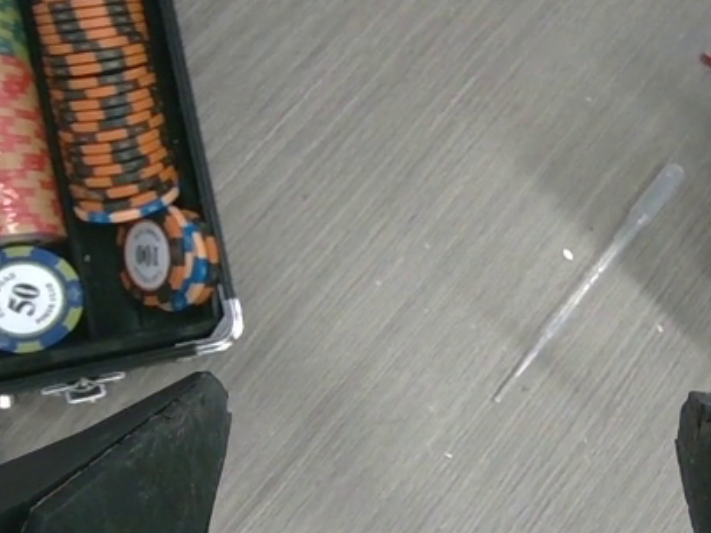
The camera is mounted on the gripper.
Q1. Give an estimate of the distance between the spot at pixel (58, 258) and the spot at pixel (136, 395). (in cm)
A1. 6.5 centimeters

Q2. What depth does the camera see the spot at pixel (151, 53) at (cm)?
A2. 32.3 centimeters

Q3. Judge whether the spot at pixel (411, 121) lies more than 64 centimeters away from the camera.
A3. nope

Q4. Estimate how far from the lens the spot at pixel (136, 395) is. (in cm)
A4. 33.0 centimeters

